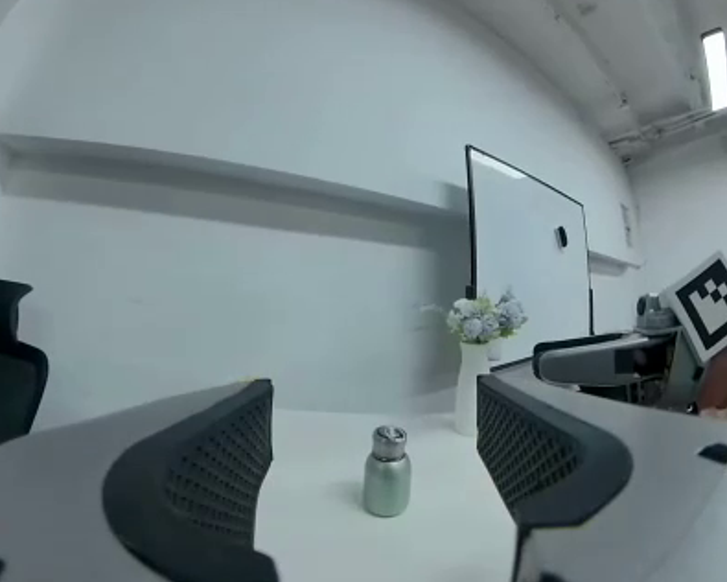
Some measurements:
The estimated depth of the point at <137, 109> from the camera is 58.0 centimetres.
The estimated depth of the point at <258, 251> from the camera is 92.5 centimetres.
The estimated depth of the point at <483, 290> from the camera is 99.9 centimetres.
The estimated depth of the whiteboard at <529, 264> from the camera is 116.5 centimetres.
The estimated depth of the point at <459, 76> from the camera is 123.5 centimetres.
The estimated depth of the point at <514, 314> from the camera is 60.3 centimetres.
